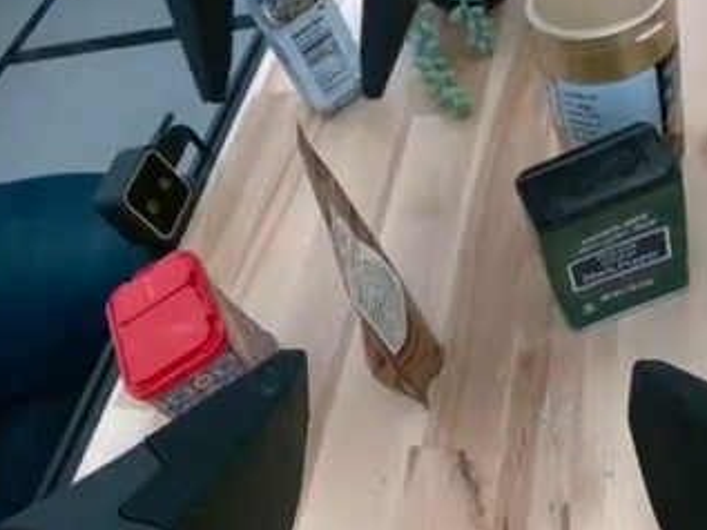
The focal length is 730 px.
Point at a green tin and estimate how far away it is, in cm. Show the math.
Location: (605, 199)
Edge pixels: (542, 252), (683, 196)
Size in pixels = √((683 - 542)² + (252 - 196)²) = 152 px
Real size ≈ 5.7 cm
Depth = focal length × real size / size in pixels = 730 × 5.7 / 152 = 27.4 cm
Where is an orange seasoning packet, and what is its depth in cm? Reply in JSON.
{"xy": [400, 344], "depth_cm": 30.0}
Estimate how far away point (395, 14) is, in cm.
22.8
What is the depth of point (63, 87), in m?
2.143
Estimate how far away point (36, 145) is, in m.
1.995
